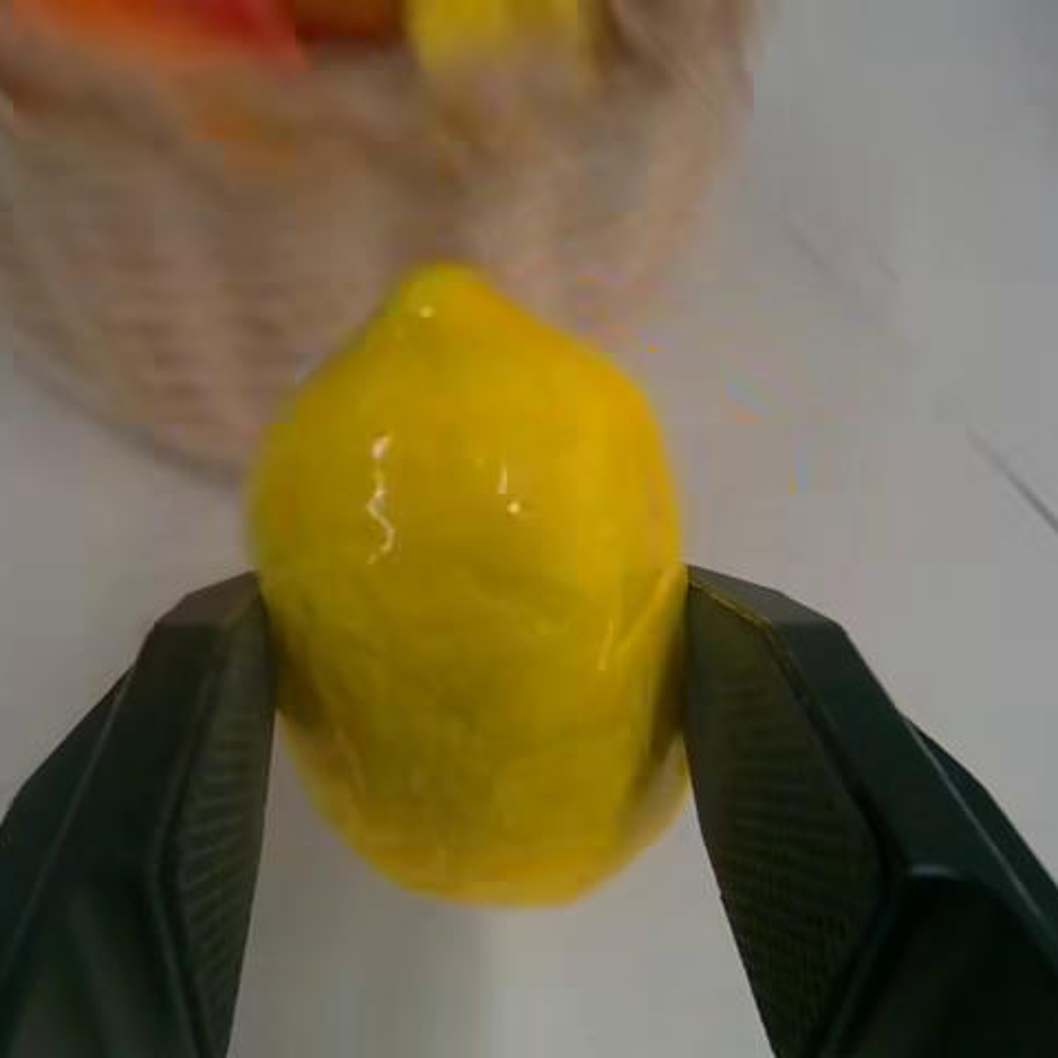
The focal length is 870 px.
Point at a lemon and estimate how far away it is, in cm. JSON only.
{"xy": [470, 583], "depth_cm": 7.8}
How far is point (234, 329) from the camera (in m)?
0.16
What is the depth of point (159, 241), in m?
0.15
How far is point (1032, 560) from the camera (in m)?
0.22
